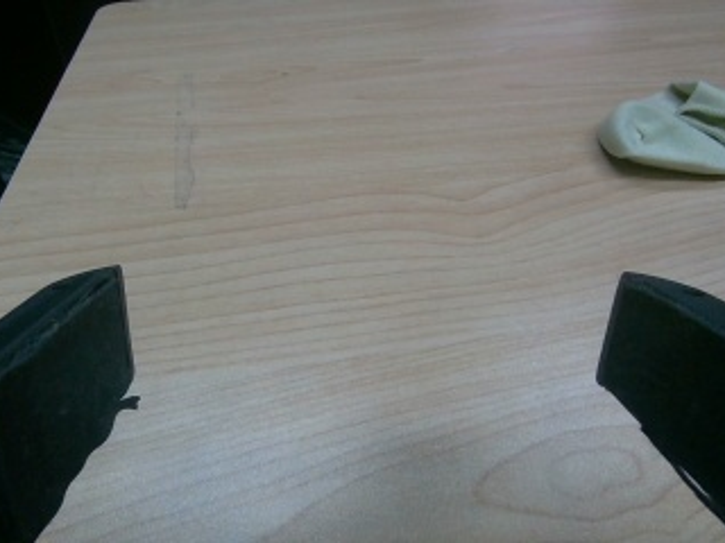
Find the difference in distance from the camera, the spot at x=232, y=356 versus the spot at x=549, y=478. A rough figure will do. 22 millimeters.
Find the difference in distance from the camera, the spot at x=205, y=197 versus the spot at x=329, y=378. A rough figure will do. 66 millimeters.
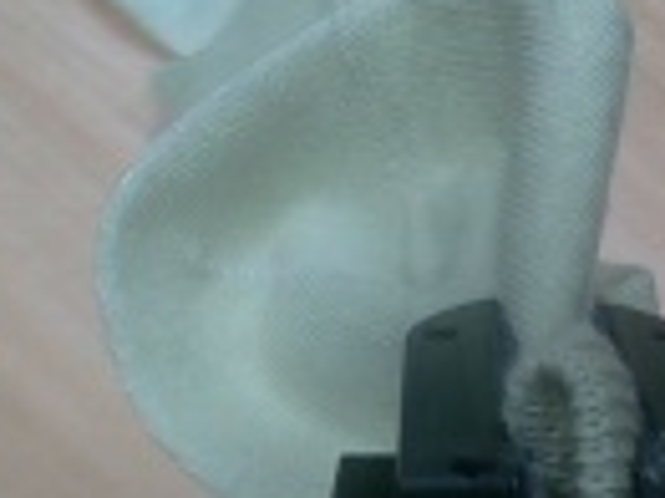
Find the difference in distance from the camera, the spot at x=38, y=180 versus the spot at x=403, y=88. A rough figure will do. 126 millimeters.
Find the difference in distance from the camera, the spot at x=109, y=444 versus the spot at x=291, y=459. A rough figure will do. 68 millimeters.
